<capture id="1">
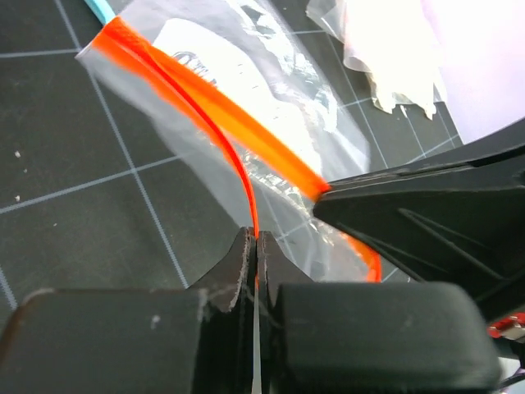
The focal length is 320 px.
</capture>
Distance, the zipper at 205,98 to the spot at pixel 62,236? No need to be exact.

About 17 centimetres.

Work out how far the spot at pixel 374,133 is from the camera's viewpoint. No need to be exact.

About 44 centimetres.

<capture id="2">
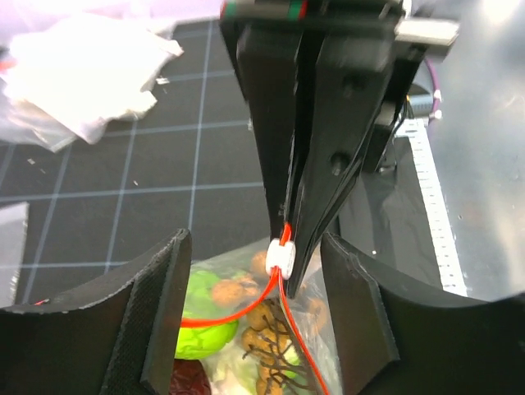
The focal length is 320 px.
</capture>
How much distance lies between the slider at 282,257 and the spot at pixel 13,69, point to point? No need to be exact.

About 67 centimetres.

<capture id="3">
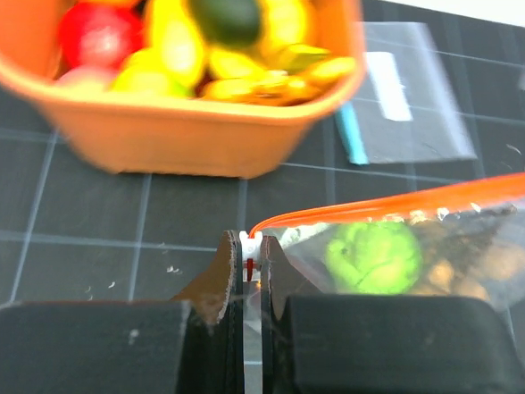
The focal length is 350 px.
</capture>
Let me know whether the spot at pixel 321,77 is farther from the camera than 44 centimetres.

Nope.

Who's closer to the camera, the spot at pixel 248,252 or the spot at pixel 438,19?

The spot at pixel 248,252.

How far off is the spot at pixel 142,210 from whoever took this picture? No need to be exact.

About 36 centimetres.

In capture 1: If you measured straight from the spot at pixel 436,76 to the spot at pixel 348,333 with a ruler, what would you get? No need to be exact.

About 66 centimetres.

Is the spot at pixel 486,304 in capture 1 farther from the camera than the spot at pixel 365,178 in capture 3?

Nope.

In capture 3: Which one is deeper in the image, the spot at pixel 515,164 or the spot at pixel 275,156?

The spot at pixel 515,164.

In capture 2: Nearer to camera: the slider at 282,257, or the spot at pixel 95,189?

The slider at 282,257.

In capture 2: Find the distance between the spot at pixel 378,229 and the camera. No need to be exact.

About 39 centimetres.

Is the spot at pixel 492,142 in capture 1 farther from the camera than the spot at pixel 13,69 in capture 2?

Nope.

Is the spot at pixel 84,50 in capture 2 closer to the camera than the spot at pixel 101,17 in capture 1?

Nope.

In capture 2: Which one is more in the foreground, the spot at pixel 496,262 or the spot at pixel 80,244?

The spot at pixel 496,262.

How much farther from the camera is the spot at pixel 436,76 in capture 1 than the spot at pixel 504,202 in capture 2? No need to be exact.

19 centimetres.

